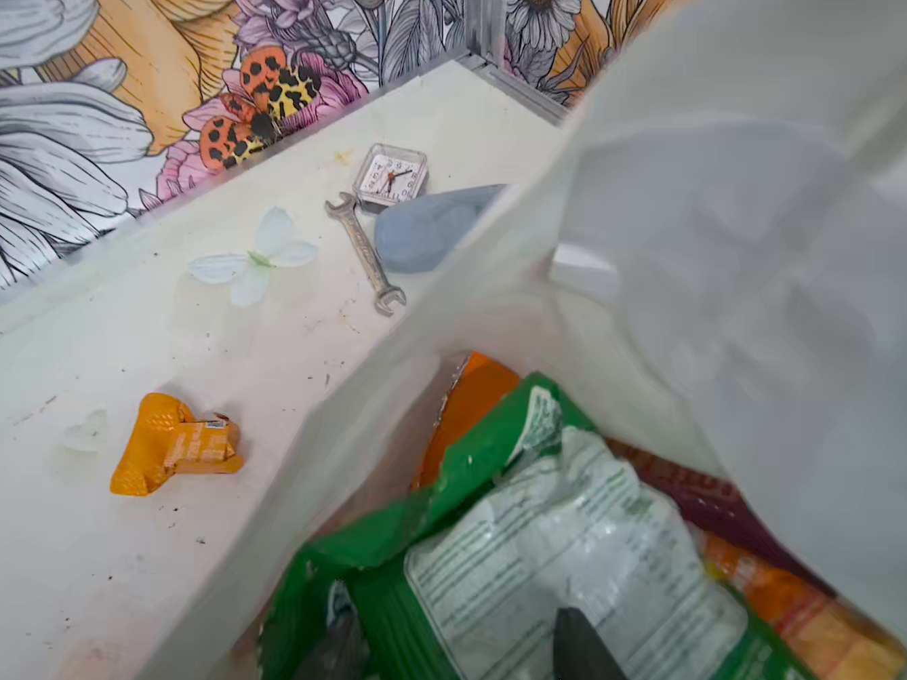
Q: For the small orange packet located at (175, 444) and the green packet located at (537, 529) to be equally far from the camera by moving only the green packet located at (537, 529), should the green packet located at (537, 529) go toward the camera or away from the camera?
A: Away from the camera
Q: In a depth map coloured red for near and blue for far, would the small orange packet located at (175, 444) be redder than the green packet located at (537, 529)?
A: No
